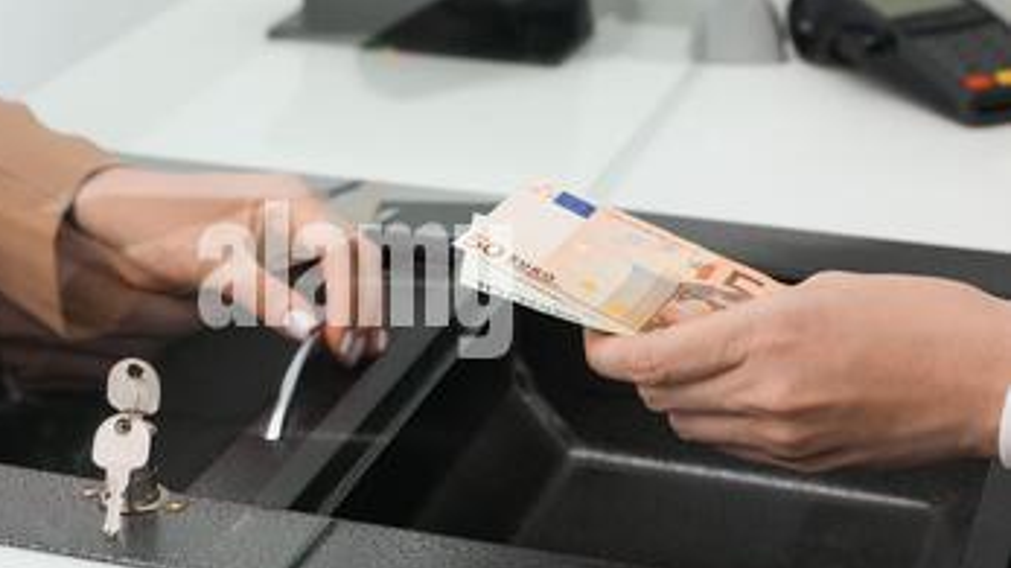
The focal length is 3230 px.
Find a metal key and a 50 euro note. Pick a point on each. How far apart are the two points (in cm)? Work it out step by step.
Metal key: pixel (120, 461), depth ≈ 114.7 cm
50 euro note: pixel (601, 263), depth ≈ 119.7 cm
Difference in the image plane ≈ 18.8 cm
Depth difference = 119.7 - 114.7 = 5.0 cm
Straight-line distance = sqrt(difference in the image plane^2 + depth difference^2) = sqrt(18.8^2 + 5.0^2) = 19.5 cm
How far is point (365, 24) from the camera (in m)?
1.475
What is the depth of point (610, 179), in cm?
139.4
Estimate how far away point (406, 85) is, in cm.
144.5
